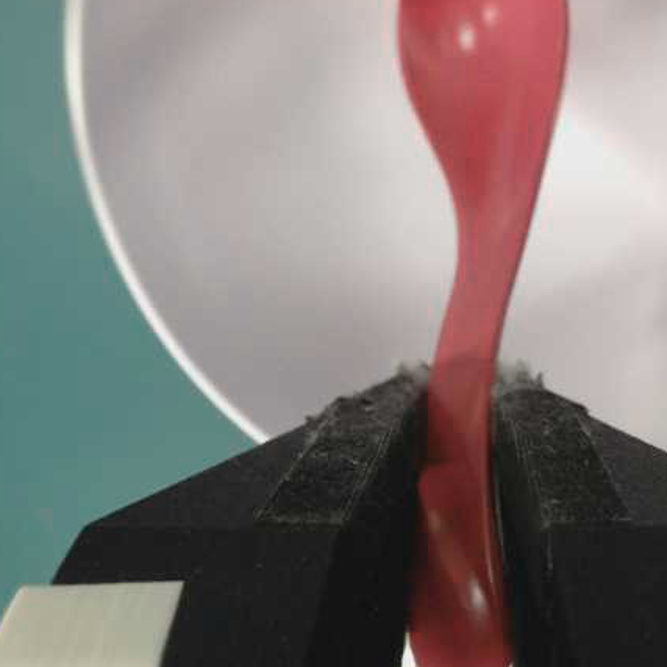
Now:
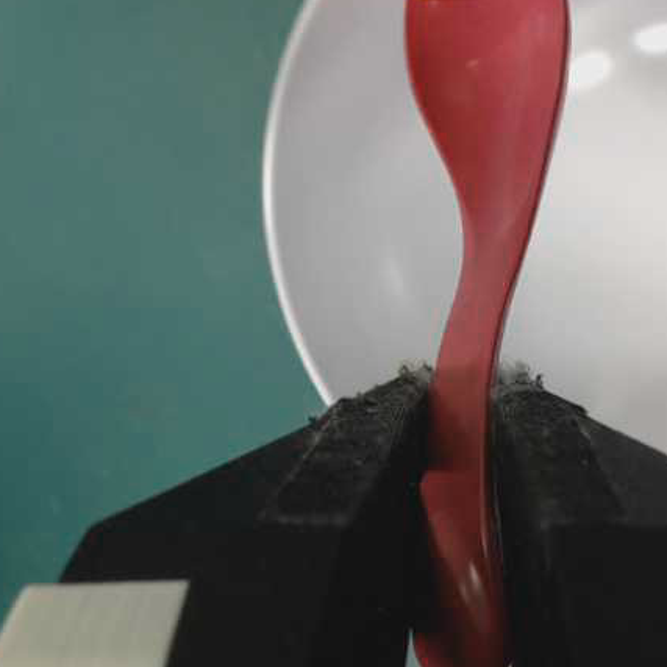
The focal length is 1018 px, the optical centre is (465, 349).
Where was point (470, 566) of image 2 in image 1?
moved
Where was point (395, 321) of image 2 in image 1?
[243, 239]
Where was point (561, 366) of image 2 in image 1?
[432, 287]
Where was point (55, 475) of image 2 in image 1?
out of view
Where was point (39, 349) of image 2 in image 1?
out of view
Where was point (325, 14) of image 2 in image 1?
out of view
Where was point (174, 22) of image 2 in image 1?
out of view
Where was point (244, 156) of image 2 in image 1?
hidden
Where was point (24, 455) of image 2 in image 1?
out of view
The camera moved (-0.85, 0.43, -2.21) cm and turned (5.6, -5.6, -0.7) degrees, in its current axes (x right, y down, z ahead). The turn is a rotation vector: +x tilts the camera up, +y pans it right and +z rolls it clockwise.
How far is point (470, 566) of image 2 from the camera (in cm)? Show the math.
In image 1: it moved, so can't triangulate
Estimated depth ≈ 14.1 cm
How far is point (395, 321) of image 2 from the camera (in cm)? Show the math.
In image 1: (243, 239)
Lens distortion: small
With the camera's turn undone = (243, 239) rotated by (-5.6, 5.6, 0.7) degrees = (347, 338)
Shift in x = 347 − 395 = -48 px
Pixels from centre = 347 − 465 = -118 px
Depth = (focal length × move right − pixels from centre × move ahead) / shift = (1018 × (-0.85) − (-118) × (-2.21)) / (-48) = (-865.3 − 260.78) / (-48) = -1126.08 / (-48) = 23.5 cm
